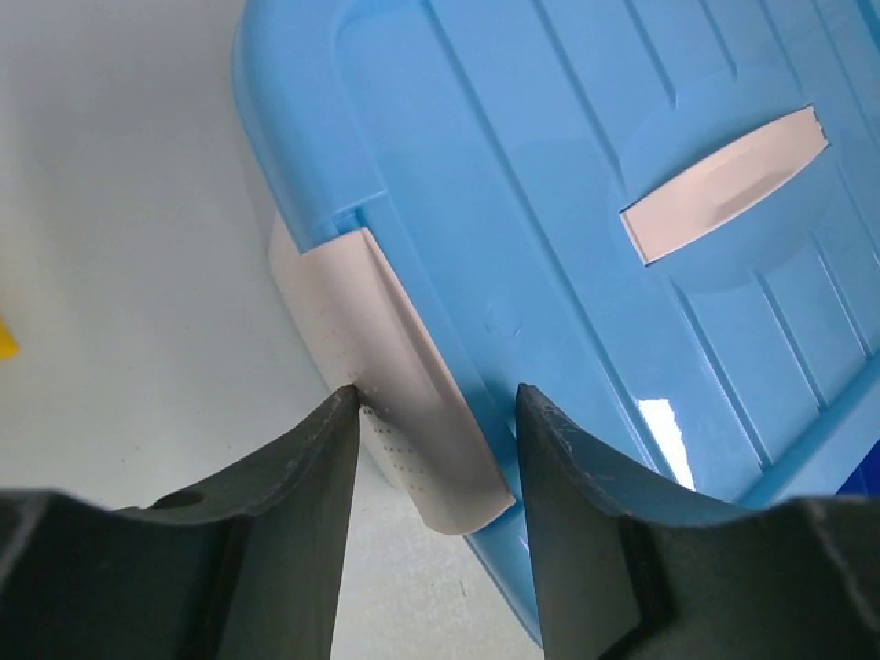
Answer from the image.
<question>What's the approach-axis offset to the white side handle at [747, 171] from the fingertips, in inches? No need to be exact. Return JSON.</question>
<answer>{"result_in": 4}</answer>
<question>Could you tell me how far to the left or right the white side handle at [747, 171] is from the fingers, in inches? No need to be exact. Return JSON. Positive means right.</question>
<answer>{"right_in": 5}</answer>
